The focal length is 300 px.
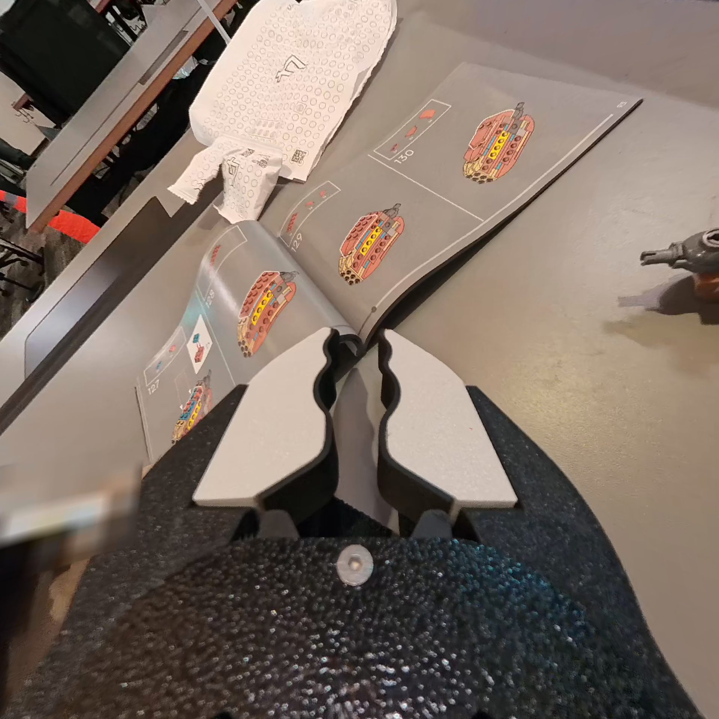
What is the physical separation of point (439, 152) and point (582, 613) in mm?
228

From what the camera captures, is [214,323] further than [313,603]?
Yes

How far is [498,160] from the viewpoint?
0.17 metres

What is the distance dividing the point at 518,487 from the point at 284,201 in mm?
268

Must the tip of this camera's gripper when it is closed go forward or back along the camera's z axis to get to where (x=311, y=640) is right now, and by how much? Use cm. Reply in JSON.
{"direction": "back", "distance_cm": 10.1}

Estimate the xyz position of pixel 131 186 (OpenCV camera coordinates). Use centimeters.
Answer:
(-163.8, -124.3, 216.5)

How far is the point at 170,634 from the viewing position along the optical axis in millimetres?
42

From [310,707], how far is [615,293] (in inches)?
6.41

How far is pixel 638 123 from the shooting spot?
0.15 m

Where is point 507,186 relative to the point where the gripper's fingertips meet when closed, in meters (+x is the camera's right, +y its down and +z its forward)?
(0.081, -0.083, 0.022)

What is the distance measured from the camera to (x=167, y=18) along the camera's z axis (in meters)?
1.35

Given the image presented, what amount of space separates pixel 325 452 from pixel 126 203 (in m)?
0.52

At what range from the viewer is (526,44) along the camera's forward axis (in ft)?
0.65

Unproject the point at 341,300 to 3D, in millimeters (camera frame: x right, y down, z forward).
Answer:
(-10, -34, 175)

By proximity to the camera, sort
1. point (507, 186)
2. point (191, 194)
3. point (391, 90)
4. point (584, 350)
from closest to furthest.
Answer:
point (584, 350)
point (507, 186)
point (391, 90)
point (191, 194)

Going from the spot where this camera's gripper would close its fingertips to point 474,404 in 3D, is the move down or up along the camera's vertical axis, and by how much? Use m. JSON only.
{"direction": "down", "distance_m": 0.024}

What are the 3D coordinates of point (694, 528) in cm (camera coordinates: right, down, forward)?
(10.7, 5.4, 9.6)

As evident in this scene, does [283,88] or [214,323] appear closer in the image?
[214,323]

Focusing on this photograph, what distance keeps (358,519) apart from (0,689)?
0.27m

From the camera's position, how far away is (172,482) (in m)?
0.07

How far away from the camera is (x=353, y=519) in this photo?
0.465 feet

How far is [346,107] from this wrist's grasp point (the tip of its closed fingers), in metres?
0.23

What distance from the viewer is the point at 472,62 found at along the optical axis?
21.5 cm

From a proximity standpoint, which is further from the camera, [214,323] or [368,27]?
[368,27]

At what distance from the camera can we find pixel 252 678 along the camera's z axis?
0.125 ft

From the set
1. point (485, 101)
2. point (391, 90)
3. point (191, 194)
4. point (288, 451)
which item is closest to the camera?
point (288, 451)

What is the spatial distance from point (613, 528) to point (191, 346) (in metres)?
0.25
